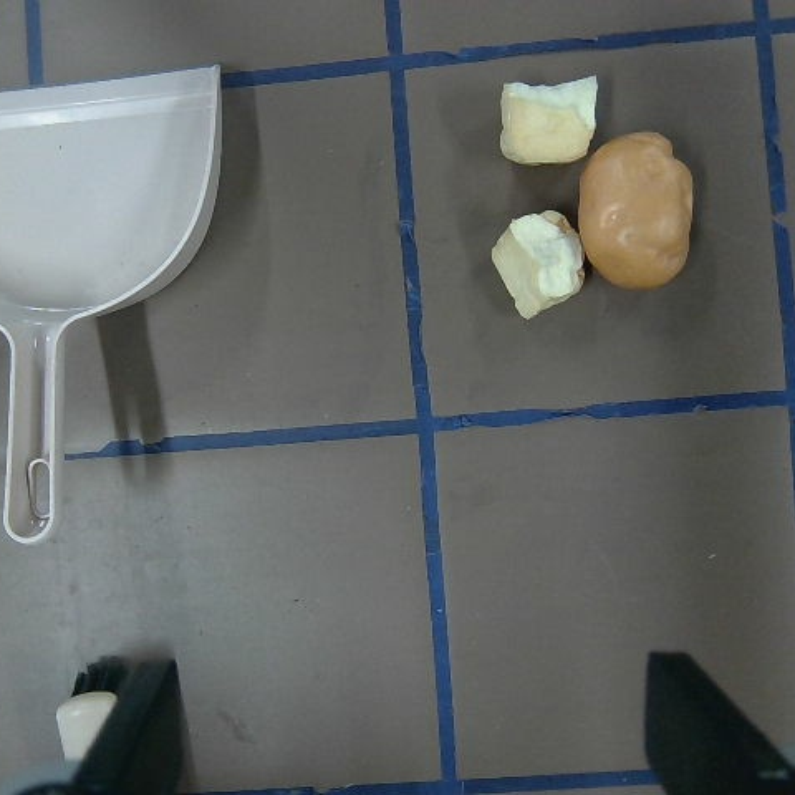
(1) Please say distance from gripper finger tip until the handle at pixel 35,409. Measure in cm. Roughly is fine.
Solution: 36 cm
